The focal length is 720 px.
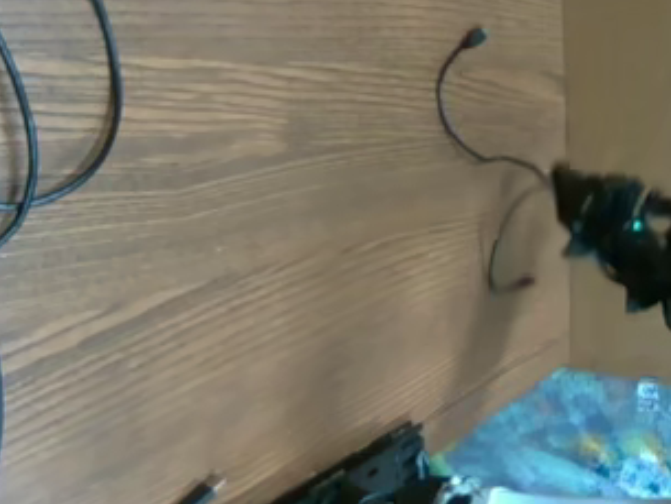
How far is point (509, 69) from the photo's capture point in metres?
0.874

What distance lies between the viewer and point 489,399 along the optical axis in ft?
2.898

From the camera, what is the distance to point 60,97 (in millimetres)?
478

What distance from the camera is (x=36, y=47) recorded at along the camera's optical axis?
1.529ft

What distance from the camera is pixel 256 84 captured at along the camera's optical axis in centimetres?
59.1

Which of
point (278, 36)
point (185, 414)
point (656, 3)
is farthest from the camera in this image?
point (656, 3)

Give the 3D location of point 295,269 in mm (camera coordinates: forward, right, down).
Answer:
(633, -32, 16)

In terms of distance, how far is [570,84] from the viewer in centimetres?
98.5

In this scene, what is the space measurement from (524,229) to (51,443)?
2.091 ft

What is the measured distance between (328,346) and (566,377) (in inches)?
22.51

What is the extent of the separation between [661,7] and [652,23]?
0.069ft

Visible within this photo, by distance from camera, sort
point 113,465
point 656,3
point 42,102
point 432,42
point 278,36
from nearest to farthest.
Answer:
1. point 42,102
2. point 113,465
3. point 278,36
4. point 432,42
5. point 656,3

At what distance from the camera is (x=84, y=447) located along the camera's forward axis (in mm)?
500

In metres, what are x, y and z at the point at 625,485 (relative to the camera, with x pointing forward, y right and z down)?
(1.048, 0.451, 0.363)

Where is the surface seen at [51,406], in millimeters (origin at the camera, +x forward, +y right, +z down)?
(482, -180, 100)

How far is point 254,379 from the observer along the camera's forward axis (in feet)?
1.980

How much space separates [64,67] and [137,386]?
0.716ft

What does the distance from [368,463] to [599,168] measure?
0.557 m

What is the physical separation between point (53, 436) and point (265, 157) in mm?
260

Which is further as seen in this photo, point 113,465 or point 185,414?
point 185,414

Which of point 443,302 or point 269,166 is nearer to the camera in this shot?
point 269,166

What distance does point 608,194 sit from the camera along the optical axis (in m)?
0.723

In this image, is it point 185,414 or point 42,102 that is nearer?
point 42,102
